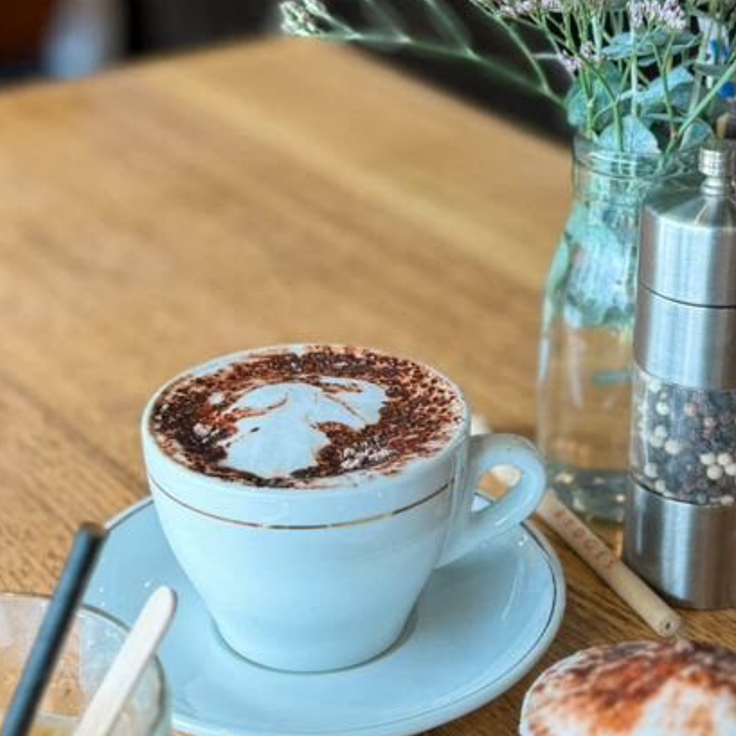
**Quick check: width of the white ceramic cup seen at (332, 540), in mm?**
~94 mm

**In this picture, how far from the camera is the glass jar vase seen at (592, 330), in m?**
~0.81 m

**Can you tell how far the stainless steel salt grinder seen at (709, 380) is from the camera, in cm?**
~74 cm

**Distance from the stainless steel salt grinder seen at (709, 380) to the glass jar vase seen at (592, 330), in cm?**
~8 cm

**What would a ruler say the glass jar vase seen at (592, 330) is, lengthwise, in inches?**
~4 in

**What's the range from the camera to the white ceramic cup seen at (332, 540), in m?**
~0.70 m

